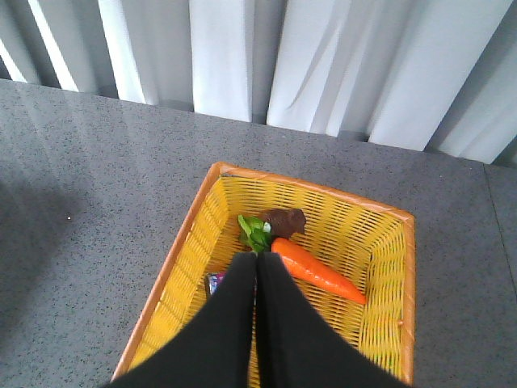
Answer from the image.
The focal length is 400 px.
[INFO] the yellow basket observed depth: 56cm
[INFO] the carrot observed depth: 50cm
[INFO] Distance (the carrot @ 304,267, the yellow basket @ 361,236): 11cm
